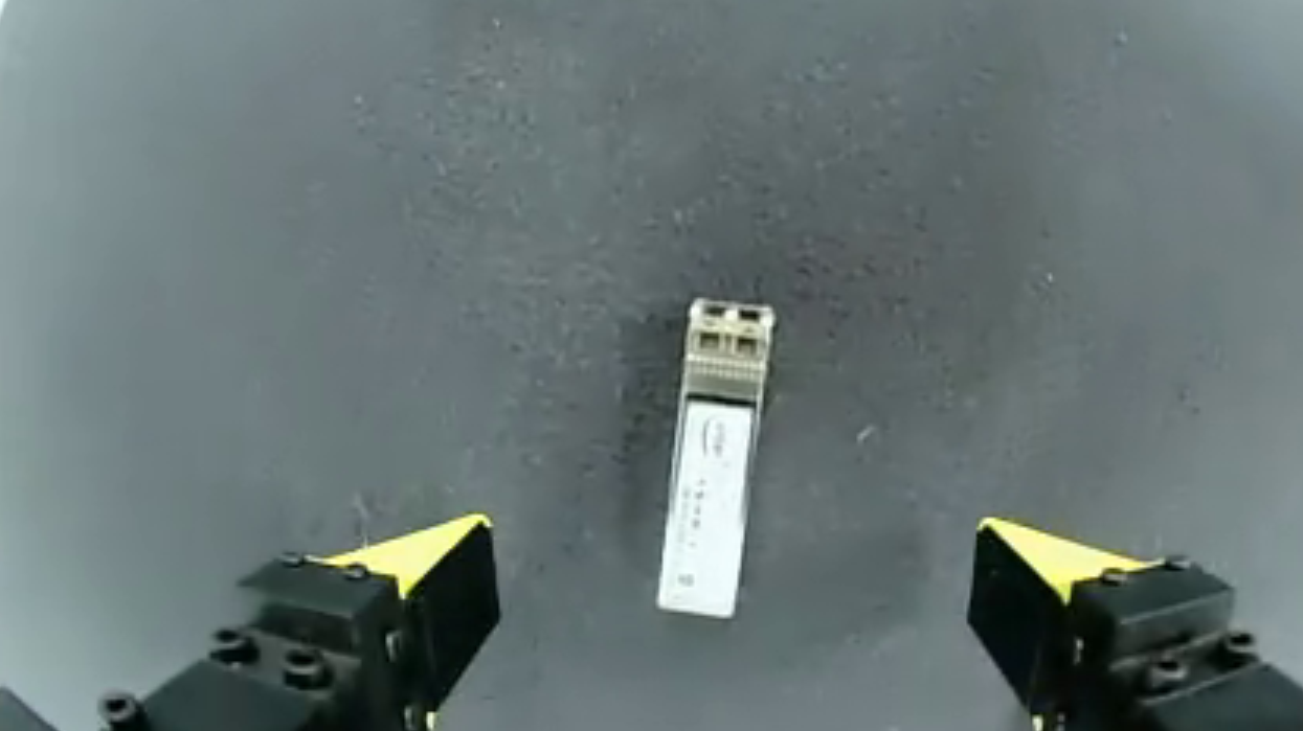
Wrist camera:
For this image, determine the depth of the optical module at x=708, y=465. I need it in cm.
10.8 centimetres
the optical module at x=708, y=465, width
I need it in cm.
1.4 centimetres
